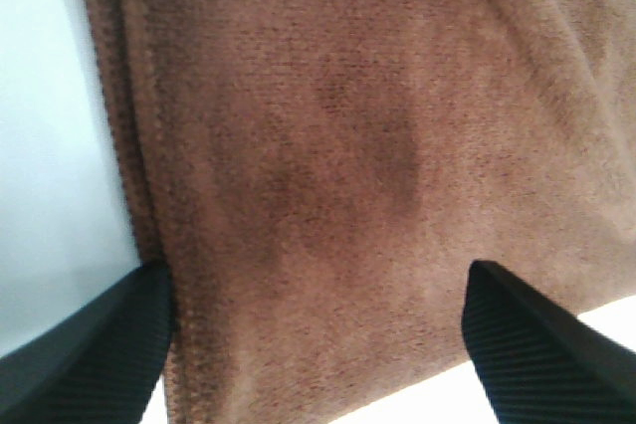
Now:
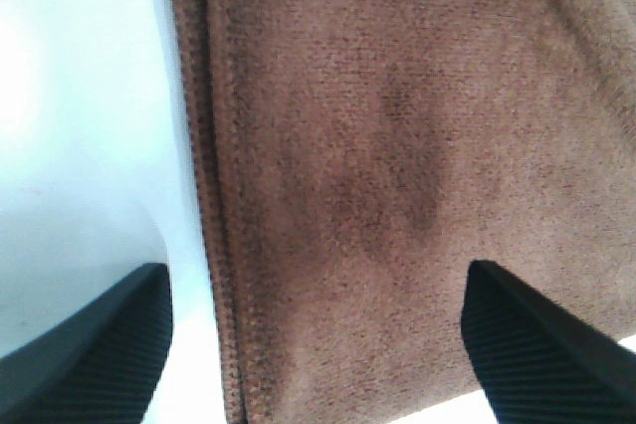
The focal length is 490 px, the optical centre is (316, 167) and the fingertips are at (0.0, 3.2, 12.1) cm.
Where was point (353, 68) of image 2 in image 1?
[285, 59]
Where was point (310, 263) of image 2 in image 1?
[248, 262]
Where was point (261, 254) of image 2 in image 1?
[197, 255]
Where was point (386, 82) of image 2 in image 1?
[320, 73]
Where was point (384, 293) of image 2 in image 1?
[327, 288]
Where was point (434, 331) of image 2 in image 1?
[379, 324]
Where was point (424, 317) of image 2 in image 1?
[368, 310]
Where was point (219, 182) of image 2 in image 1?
[147, 181]
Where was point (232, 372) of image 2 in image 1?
[174, 378]
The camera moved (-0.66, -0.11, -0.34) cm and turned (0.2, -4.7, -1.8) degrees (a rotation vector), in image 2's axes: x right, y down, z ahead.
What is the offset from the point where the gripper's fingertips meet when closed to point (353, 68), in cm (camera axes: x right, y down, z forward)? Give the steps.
Same point in image 1: (285, 59)
Lens distortion: small
Without the rotation = (285, 59) rotated by (-0.2, 4.7, 1.8) degrees = (329, 61)
Shift in x = 329 - 353 = -24 px
Pixels from centre = 329 - 316 = 13 px
Depth = (focal length × move right - pixels from centre × move ahead) / shift = (490 × (-0.66) - 13 × (-0.34)) / (-24) = (-323.4 - (-4.42)) / (-24) = -318.98 / (-24) = 13.3 cm
Right of the camera = (x - centre x) × depth / focal length = (353 - 316) × 13.3 / 490 = 1.0 cm
Down from the camera = (y - centre y) × depth / focal length = (68 - 167) × 13.3 / 490 = -2.7 cm
From the fingertips = (right, down, depth) - fingertips = (1.0, -2.7, 13.3) - (0.0, 3.2, 12.1) = (1.0, -5.9, 1.2) cm
Between the fingers? no
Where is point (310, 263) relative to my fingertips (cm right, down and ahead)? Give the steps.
Same point in image 1: (248, 262)
Lens distortion: small
Without the rotation = (248, 262) rotated by (-0.2, 4.7, 1.8) degrees = (286, 261)
Shift in x = 286 - 310 = -24 px
Pixels from centre = 286 - 316 = -30 px
Depth = (focal length × move right - pixels from centre × move ahead) / shift = (490 × (-0.66) - (-30) × (-0.34)) / (-24) = (-323.4 - 10.2) / (-24) = -333.6 / (-24) = 13.9 cm
Right of the camera = (x - centre x) × depth / focal length = (310 - 316) × 13.9 / 490 = -0.2 cm
Down from the camera = (y - centre y) × depth / focal length = (263 - 167) × 13.9 / 490 = 2.7 cm
From the fingertips = (right, down, depth) - fingertips = (-0.2, 2.7, 13.9) - (0.0, 3.2, 12.1) = (-0.2, -0.5, 1.8) cm
Between the fingers? no
